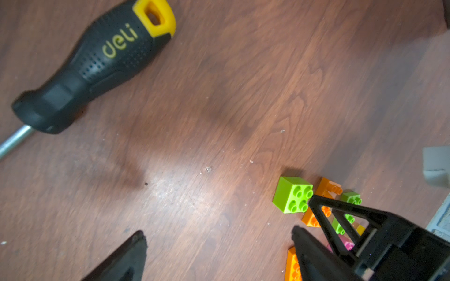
- The screwdriver at (x=119, y=44) is fixed in place; which horizontal direction should the short green brick at (x=294, y=192) be shifted to reach it?
a: left
b: right
- a: left
- The screwdriver at (x=119, y=44) remains still. In the picture, must the short green brick at (x=294, y=192) travel down or up to get to it?
a: down
b: up
- b: up
- Would a robot that picked up the short green brick at (x=294, y=192) and carried it to the screwdriver at (x=119, y=44) need to move it farther from the camera or closer to the camera?
a: closer
b: farther
- a: closer
